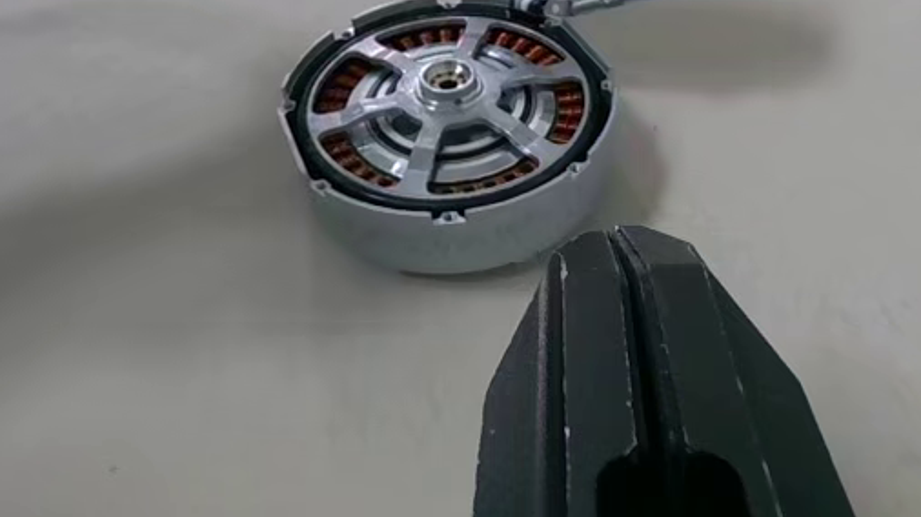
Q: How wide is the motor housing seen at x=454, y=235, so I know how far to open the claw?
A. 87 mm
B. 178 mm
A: A
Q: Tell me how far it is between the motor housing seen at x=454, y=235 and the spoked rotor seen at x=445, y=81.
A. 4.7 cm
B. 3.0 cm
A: A
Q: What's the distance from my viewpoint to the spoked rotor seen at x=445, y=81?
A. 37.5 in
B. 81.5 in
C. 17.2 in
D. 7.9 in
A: D
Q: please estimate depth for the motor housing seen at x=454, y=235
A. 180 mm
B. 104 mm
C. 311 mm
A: A
